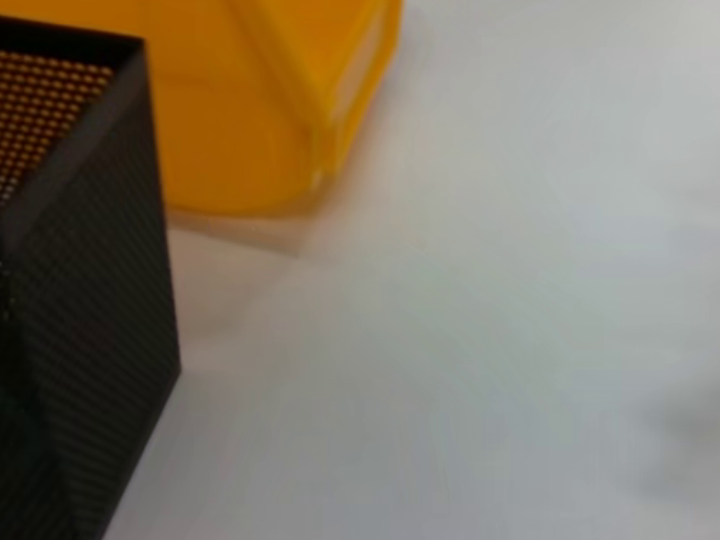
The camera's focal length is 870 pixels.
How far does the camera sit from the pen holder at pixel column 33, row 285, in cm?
~16.5 cm
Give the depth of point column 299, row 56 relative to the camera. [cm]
~27.4 cm
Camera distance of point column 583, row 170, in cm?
~37.4 cm
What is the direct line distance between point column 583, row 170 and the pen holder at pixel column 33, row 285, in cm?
~26.5 cm
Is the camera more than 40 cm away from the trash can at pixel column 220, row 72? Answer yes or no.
no
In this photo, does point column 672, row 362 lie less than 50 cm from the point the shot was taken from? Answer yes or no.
yes
